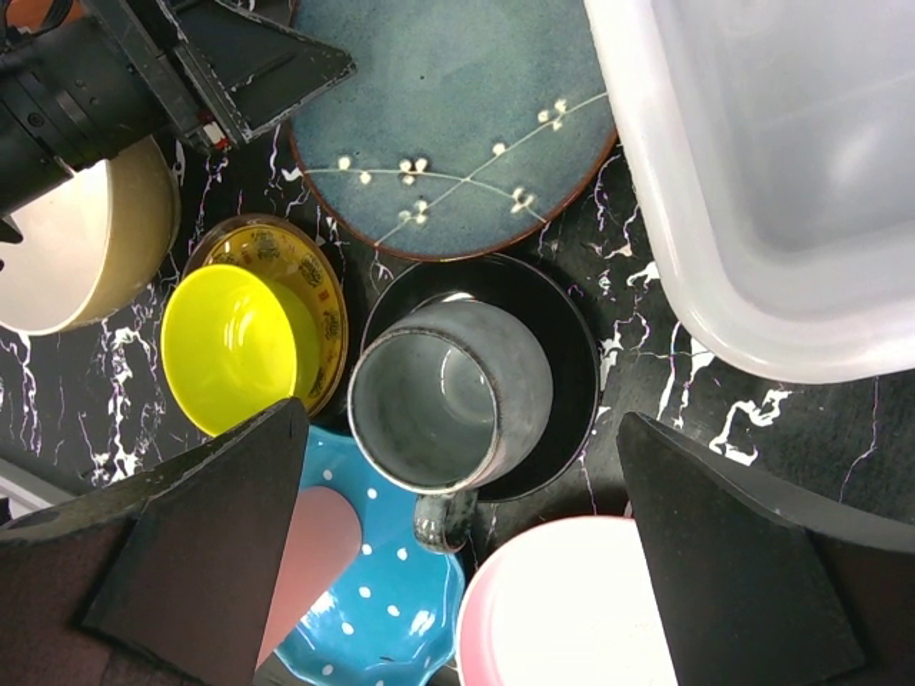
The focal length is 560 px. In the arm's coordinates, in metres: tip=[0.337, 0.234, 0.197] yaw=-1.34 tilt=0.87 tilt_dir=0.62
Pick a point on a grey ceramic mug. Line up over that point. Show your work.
Grey ceramic mug: pixel (443, 393)
Going straight down, the gripper lands at: (585, 360)
Error right in the image ≈ -0.089 m
Error up in the image ≈ -0.025 m
Image right, in the arm's axes = (cos(yaw), sin(yaw)) = (cos(-1.34), sin(-1.34)) = (0.229, -0.973)
Image up, in the arm's axes = (-sin(yaw), cos(yaw)) = (0.973, 0.229)
Move = error right × image right + error up × image up = -0.089 × (0.229, -0.973) + (-0.025) × (0.973, 0.229) = (-0.045, 0.081) m
New position = tip + move = (0.337, 0.234) + (-0.045, 0.081) = (0.292, 0.315) m
Length of the move = √((-0.045)² + 0.081²) = 0.093 m
Lined up already (within 0.02 m)? 0.093 ≥ 0.02, so no
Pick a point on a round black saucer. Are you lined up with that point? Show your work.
Round black saucer: pixel (572, 386)
Going straight down, the gripper lands at: (585, 360)
Error right in the image ≈ -0.007 m
Error up in the image ≈ -0.015 m
Image right, in the arm's axes = (cos(yaw), sin(yaw)) = (cos(-1.34), sin(-1.34)) = (0.229, -0.973)
Image up, in the arm's axes = (-sin(yaw), cos(yaw)) = (0.973, 0.229)
Move = error right × image right + error up × image up = -0.007 × (0.229, -0.973) + (-0.015) × (0.973, 0.229) = (-0.016, 0.003) m
New position = tip + move = (0.337, 0.234) + (-0.016, 0.003) = (0.321, 0.237) m
Length of the move = √((-0.016)² + 0.003²) = 0.016 m
Lined up (within 0.02 m)? 0.016 < 0.02, so yes
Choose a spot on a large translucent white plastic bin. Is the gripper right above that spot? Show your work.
Large translucent white plastic bin: pixel (801, 172)
Going straight down, the gripper lands at: (585, 360)
Error right in the image ≈ 0.100 m
Error up in the image ≈ 0.092 m
Image right, in the arm's axes = (cos(yaw), sin(yaw)) = (cos(-1.34), sin(-1.34)) = (0.229, -0.973)
Image up, in the arm's axes = (-sin(yaw), cos(yaw)) = (0.973, 0.229)
Move = error right × image right + error up × image up = 0.100 × (0.229, -0.973) + 0.092 × (0.973, 0.229) = (0.112, -0.076) m
New position = tip + move = (0.337, 0.234) + (0.112, -0.076) = (0.449, 0.158) m
Length of the move = √(0.112² + (-0.076)²) = 0.135 m
Lined up (within 0.02 m)? 0.135 ≥ 0.02, so no
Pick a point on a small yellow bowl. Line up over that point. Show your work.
Small yellow bowl: pixel (236, 343)
Going straight down, the gripper lands at: (585, 360)
Error right in the image ≈ -0.246 m
Error up in the image ≈ 0.003 m
Image right, in the arm's axes = (cos(yaw), sin(yaw)) = (cos(-1.34), sin(-1.34)) = (0.229, -0.973)
Image up, in the arm's axes = (-sin(yaw), cos(yaw)) = (0.973, 0.229)
Move = error right × image right + error up × image up = -0.246 × (0.229, -0.973) + 0.003 × (0.973, 0.229) = (-0.053, 0.240) m
New position = tip + move = (0.337, 0.234) + (-0.053, 0.240) = (0.284, 0.474) m
Length of the move = √((-0.053)² + 0.240²) = 0.246 m
Lined up already (within 0.02 m)? 0.246 ≥ 0.02, so no
